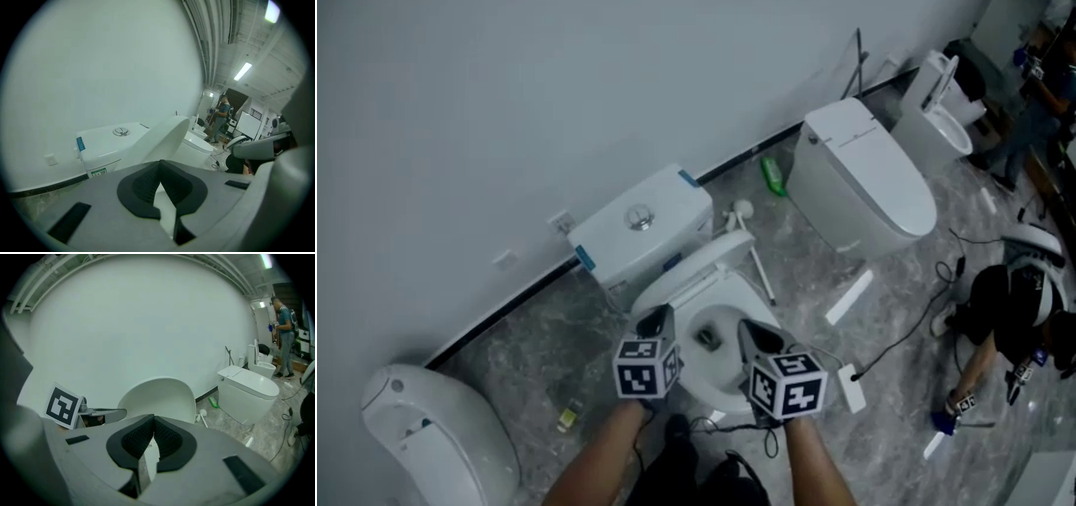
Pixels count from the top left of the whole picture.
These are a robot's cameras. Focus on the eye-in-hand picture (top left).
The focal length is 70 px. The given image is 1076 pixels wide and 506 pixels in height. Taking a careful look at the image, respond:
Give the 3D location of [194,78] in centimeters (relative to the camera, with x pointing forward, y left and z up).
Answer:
(178.5, -101.9, 133.5)

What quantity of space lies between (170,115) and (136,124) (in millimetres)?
1108

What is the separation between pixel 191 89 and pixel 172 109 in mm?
1096

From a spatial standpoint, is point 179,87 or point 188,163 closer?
point 188,163

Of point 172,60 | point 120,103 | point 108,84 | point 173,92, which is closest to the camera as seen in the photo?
point 108,84

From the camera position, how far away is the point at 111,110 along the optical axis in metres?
0.508

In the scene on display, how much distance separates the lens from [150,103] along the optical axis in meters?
0.847

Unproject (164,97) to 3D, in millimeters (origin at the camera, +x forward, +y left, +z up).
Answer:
(1024, -85, 398)

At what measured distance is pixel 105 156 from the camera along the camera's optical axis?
0.536 ft

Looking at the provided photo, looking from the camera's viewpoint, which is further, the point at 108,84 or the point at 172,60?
the point at 172,60

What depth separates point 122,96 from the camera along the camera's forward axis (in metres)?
0.540

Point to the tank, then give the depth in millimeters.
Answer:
(111,143), 207 millimeters

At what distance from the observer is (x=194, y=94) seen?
2411mm

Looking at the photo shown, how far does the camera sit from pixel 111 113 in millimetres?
519

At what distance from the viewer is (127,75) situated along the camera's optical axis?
1.593 ft

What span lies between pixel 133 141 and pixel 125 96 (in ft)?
1.509

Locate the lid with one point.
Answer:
[165,140]

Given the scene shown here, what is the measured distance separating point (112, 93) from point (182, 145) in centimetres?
93.5

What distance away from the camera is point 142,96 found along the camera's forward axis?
2.316 feet
